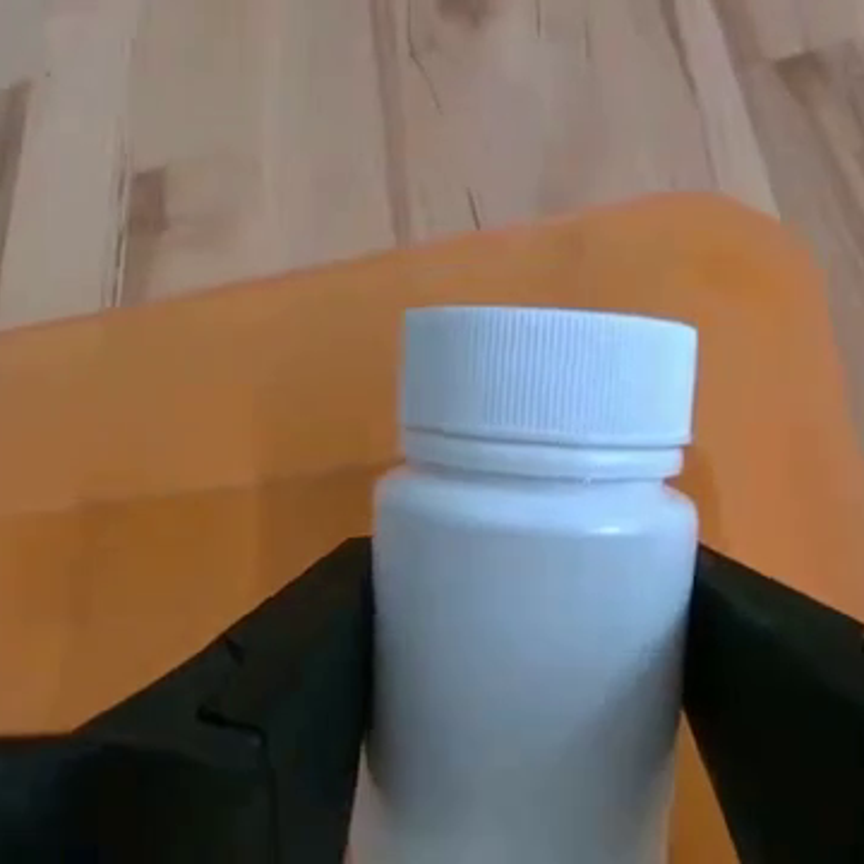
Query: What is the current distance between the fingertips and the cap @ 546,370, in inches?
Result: My estimate: 1.5 in.
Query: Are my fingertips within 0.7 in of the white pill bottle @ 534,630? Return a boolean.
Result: False
